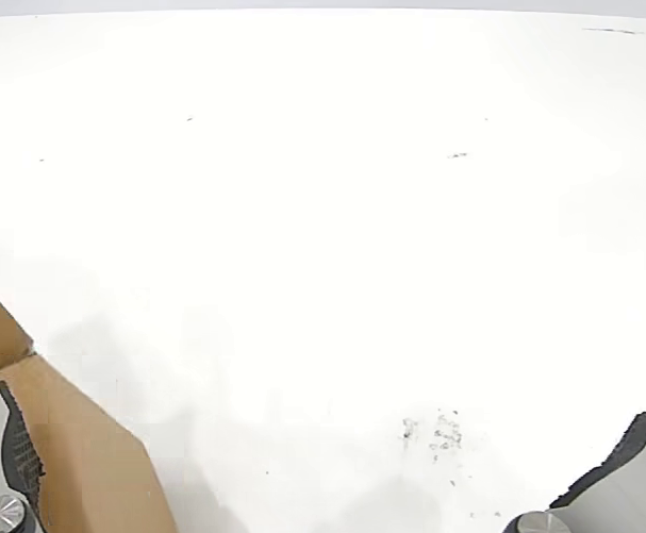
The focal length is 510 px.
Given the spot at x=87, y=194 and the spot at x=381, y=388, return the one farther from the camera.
spot at x=87, y=194

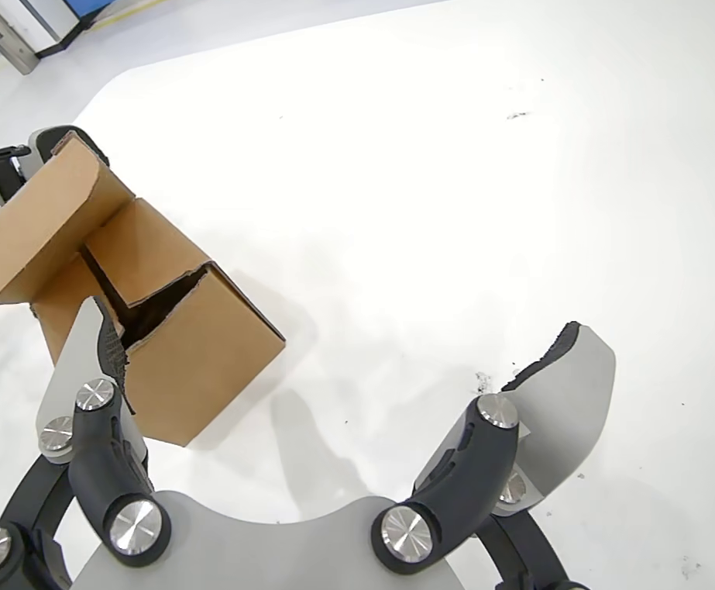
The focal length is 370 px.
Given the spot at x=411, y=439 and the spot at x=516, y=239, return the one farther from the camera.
spot at x=516, y=239

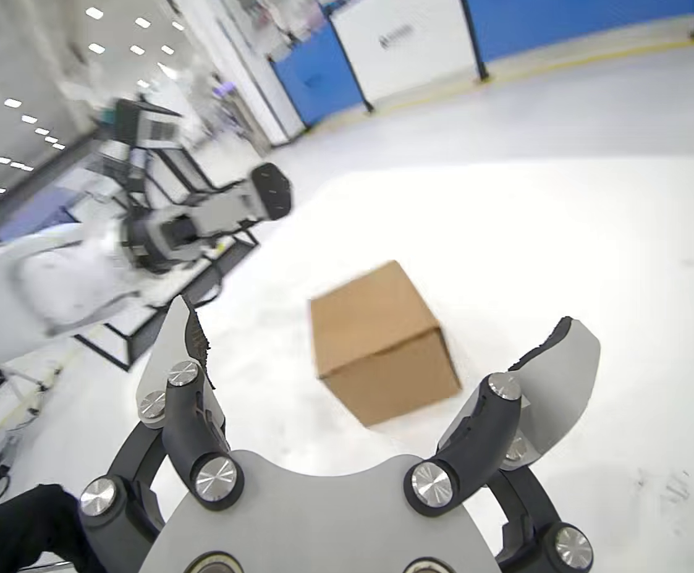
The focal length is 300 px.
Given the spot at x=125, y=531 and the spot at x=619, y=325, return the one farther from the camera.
spot at x=619, y=325

